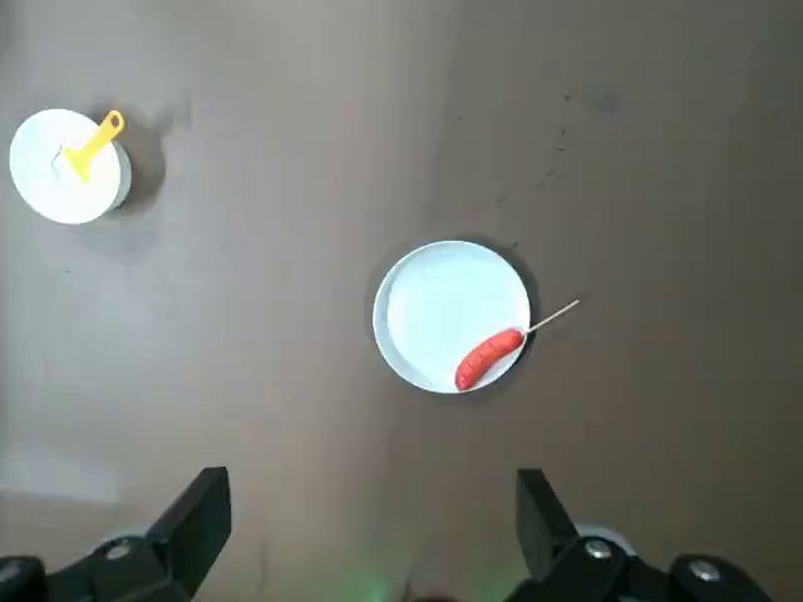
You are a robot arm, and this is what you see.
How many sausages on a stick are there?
One.
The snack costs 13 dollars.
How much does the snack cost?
13 dollars.
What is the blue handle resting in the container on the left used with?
The handle is yellow, not blue.
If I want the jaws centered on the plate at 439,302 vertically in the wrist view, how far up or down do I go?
up 0.2 inches
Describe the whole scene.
A brownish-grey surface is seen from above, with a white round container on the left and a round white dish near the middle. Various items rest in or on them, and black robot gripper parts reach in from the bottom edge.
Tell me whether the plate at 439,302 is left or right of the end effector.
right
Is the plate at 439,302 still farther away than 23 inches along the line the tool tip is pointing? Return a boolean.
false
